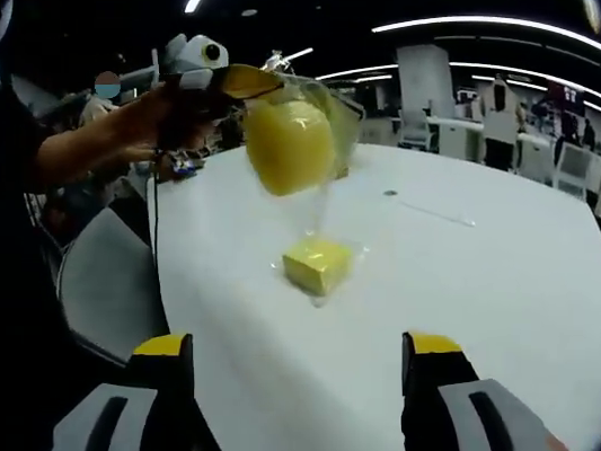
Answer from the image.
the yellow silicone block grip opening = 93 mm
measured distance the white table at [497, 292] to the yellow silicone block at [319, 265] = 283 mm
